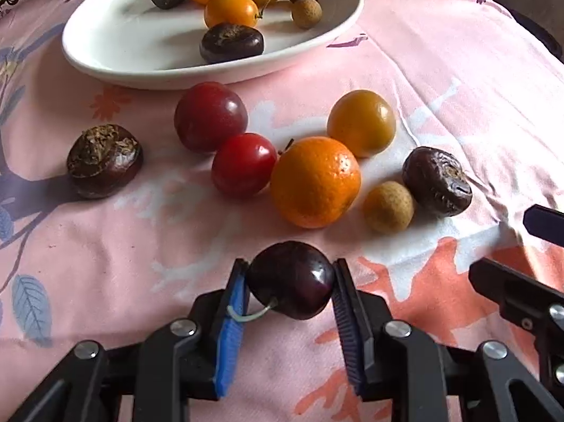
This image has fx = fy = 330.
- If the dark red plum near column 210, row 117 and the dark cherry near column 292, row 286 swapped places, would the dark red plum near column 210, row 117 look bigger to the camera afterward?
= yes
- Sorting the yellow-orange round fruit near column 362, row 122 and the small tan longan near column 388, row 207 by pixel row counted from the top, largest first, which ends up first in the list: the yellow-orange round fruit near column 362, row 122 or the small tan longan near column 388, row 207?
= the small tan longan
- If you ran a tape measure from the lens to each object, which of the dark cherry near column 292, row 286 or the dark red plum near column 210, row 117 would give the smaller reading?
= the dark cherry
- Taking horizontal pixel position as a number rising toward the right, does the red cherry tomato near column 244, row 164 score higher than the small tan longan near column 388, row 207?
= no
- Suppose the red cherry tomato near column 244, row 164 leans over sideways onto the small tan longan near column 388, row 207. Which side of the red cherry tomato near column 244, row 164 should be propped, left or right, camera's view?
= right
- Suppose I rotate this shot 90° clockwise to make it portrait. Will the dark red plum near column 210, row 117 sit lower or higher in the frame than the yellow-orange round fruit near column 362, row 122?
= higher
